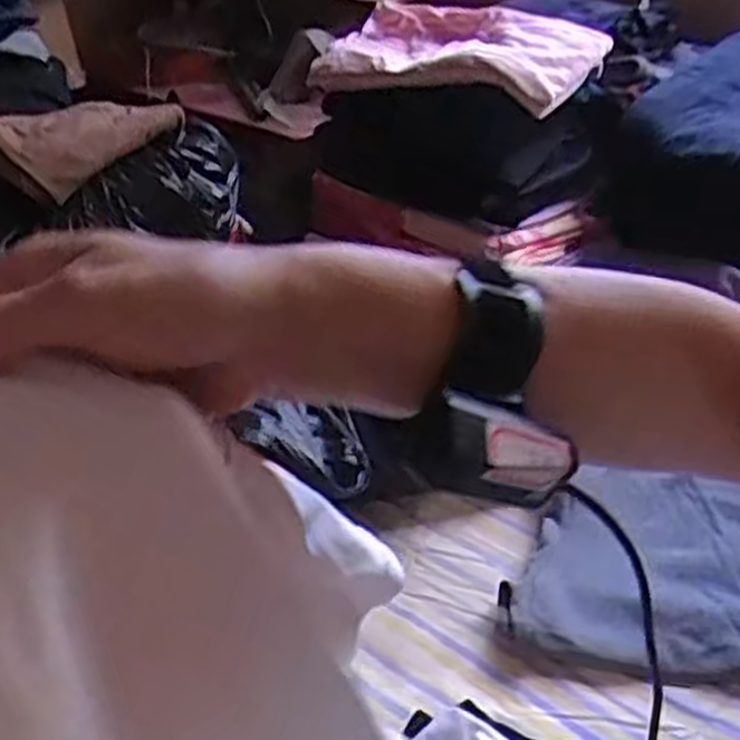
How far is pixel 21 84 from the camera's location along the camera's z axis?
4.500 ft

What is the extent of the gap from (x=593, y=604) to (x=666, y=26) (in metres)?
0.935

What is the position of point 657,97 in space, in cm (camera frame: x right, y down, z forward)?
(41.7, -39.4, 128.1)

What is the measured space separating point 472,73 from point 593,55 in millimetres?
179

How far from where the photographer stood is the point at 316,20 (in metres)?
1.399

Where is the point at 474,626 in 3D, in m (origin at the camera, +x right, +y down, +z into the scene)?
(0.110, 0.269, 0.930)

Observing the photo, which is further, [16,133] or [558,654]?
[16,133]

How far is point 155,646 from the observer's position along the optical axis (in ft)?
0.977

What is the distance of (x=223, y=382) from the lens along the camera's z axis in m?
0.321

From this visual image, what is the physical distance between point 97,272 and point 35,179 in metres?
0.985

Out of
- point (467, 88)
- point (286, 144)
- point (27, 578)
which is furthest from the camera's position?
point (286, 144)

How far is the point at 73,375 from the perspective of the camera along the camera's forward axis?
0.954ft

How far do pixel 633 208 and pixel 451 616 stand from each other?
63.9 cm

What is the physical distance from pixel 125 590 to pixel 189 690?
1.71 inches

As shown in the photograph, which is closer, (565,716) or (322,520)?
(322,520)

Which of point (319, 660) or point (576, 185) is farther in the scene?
point (576, 185)

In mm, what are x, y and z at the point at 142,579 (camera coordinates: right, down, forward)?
(-75, 70, 294)

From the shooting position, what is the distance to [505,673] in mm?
889

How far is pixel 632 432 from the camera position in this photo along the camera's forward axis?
39.9 centimetres

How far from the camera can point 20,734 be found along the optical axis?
0.861 feet

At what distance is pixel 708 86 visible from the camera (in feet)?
4.082

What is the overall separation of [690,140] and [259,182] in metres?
0.609

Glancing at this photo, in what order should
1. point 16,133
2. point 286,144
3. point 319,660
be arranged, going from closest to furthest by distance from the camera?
point 319,660 < point 16,133 < point 286,144
